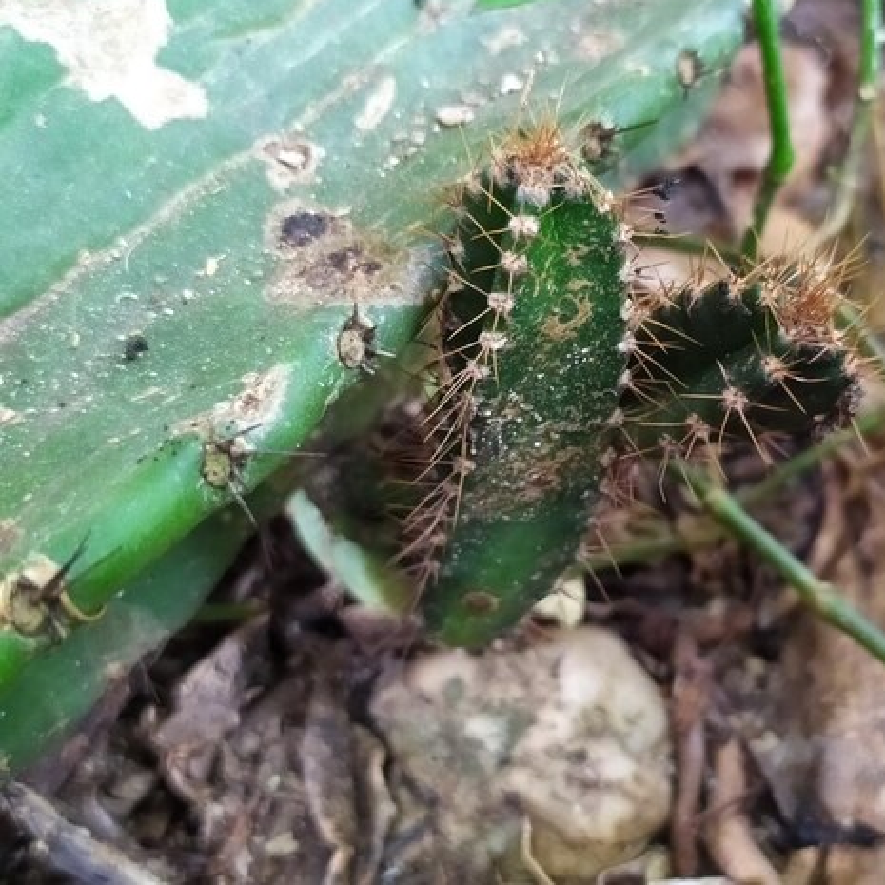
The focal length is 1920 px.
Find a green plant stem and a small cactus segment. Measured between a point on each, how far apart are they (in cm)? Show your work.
Green plant stem: at (832, 606), depth ≈ 27.5 cm
Small cactus segment: at (518, 389), depth ≈ 23.3 cm
Offset in the image plane ≈ 5.2 cm
Depth offset = 27.5 - 23.3 = 4.2 cm
Straight-line distance = √(offset in the image plane² + depth offset²) = √(5.2² + 4.2²) = 6.7 cm
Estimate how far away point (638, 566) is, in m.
0.300
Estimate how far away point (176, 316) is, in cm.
22.9
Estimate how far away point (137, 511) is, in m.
0.207
